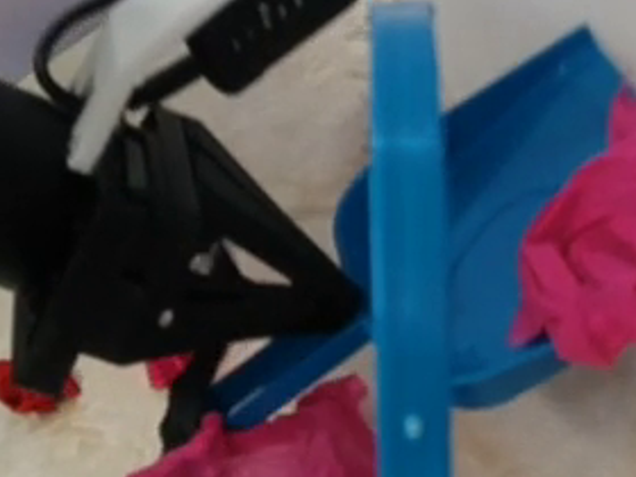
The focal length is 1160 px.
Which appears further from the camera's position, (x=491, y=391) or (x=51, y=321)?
(x=491, y=391)

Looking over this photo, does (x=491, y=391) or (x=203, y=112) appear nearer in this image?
(x=491, y=391)

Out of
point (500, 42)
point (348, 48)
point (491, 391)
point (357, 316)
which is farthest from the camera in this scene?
point (348, 48)

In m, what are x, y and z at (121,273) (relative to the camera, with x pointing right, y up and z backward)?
(-0.051, -0.009, -0.301)

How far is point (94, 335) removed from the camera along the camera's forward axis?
0.312 meters

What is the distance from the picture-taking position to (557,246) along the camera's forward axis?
33.3cm

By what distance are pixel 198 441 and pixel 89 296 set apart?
0.279 ft

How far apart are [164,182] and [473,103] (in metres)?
0.134

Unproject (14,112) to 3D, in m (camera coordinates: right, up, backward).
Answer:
(-0.083, 0.034, -0.313)

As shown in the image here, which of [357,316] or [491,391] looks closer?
[491,391]

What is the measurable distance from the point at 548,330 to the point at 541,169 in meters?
0.091

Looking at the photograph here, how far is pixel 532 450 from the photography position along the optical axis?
0.389m

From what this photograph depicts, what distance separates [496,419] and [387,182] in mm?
269

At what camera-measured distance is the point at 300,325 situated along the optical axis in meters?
0.366

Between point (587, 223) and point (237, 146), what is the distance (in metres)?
0.289

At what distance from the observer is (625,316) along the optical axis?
0.958 ft

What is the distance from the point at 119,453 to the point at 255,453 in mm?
115

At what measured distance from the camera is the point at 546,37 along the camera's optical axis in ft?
1.332

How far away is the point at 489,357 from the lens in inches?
13.73

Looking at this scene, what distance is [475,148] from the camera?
408 mm

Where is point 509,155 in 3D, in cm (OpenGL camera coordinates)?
(6.7, 2.9, -40.3)

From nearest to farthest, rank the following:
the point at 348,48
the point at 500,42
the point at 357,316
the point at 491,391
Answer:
the point at 491,391
the point at 357,316
the point at 500,42
the point at 348,48

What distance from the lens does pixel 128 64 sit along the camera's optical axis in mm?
304
